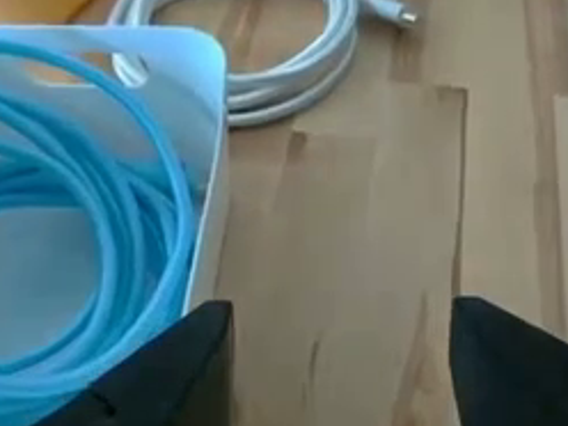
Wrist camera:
(1) What distance separates the spot at (111, 227) from the camera? Roughly is fine.
Solution: 303 mm
(2) Estimate depth: the spot at (486, 333). Roughly is fine.
Solution: 92 mm
(3) In three-dimensional space, how far apart are the spot at (259, 5) and the spot at (555, 191)? Roughly is fine.
Solution: 216 mm
(4) What's the distance to the spot at (40, 310) from the camera position? Roughly is fine.
Solution: 319 mm
(5) Please tell me the depth of the spot at (417, 129) as seen from the camera. Roughly is fine.
Solution: 386 mm
(6) Depth-wise, how much farther is the spot at (259, 5) than the spot at (264, 250)? Roughly is fine.
Solution: 122 mm
